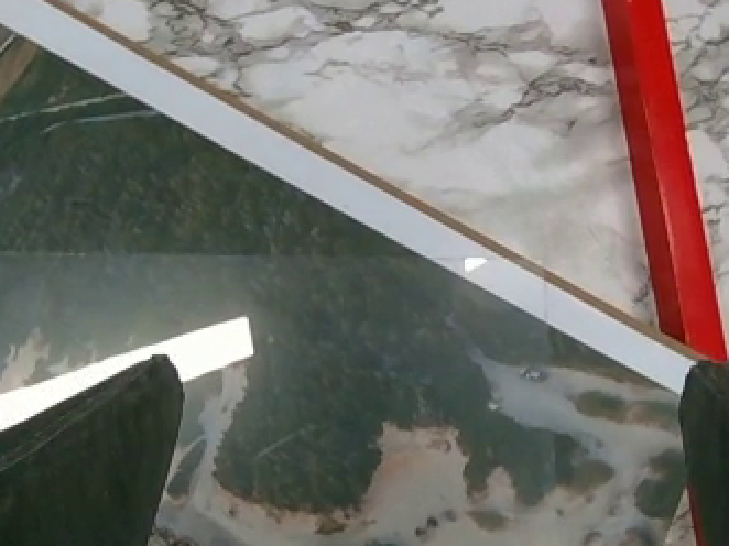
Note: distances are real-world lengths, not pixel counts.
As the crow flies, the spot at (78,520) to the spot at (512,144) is 0.304 meters.
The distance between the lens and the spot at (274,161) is 0.354 meters.
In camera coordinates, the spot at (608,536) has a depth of 0.342 meters.
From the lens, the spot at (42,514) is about 0.105 meters away.
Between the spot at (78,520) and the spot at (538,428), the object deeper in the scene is the spot at (538,428).
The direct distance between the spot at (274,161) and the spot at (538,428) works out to 0.154 meters.
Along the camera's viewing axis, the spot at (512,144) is 0.385 meters out.
